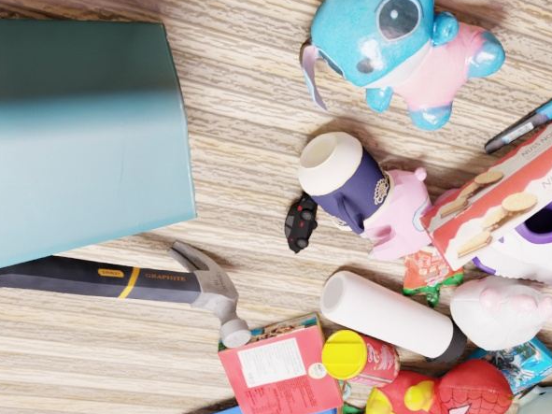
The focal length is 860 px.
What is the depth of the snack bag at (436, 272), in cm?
114.9
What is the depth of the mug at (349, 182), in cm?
95.0
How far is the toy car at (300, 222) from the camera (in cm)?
102.3
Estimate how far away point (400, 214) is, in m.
1.00
